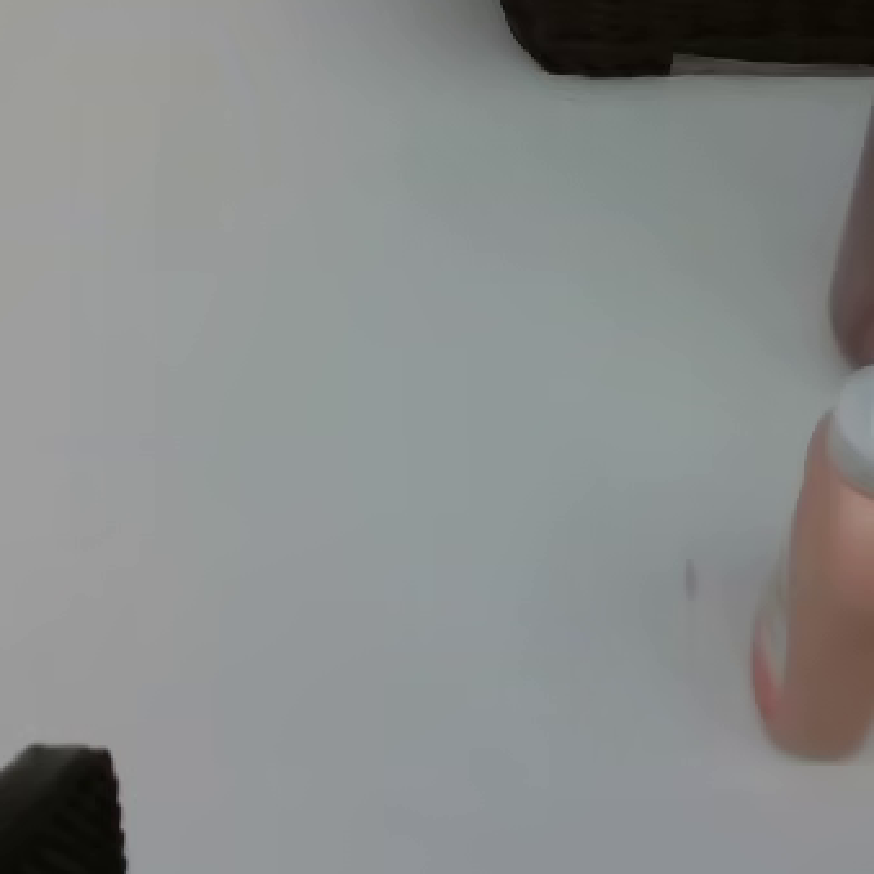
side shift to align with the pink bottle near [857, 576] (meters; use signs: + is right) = 0.06
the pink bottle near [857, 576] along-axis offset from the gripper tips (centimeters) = 19
